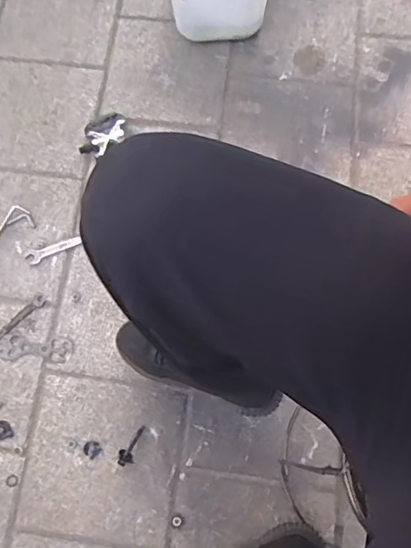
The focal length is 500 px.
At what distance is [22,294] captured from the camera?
86.4 centimetres

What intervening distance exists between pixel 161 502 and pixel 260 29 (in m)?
0.90

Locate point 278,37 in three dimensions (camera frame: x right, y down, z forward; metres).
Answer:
(0.144, -0.474, 1.037)

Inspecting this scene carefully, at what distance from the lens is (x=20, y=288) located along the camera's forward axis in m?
0.87

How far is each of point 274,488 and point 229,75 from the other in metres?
0.77

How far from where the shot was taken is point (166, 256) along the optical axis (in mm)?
341

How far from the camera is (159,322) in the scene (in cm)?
38.0

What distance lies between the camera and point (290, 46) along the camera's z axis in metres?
1.04

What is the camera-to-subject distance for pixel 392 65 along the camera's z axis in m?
1.03

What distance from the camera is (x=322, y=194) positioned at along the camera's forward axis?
392 millimetres

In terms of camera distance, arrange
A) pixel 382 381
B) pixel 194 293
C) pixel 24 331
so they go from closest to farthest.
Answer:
pixel 194 293 → pixel 382 381 → pixel 24 331

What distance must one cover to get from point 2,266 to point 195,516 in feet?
1.77

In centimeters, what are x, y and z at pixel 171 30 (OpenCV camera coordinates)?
(-7.1, -49.3, 102.9)

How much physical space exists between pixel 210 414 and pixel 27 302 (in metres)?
0.37

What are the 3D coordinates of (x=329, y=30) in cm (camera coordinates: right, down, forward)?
(25.1, -49.6, 105.8)

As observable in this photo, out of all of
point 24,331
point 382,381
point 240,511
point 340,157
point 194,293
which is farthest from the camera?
point 340,157

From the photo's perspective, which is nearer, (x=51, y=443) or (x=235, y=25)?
(x=51, y=443)

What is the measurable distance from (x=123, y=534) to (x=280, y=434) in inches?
11.43

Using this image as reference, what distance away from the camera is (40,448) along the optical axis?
785 mm

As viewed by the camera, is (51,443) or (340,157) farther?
(340,157)

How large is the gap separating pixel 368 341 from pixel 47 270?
637 mm

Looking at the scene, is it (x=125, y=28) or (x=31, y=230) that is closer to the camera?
(x=31, y=230)

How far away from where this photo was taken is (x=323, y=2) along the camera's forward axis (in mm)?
1078
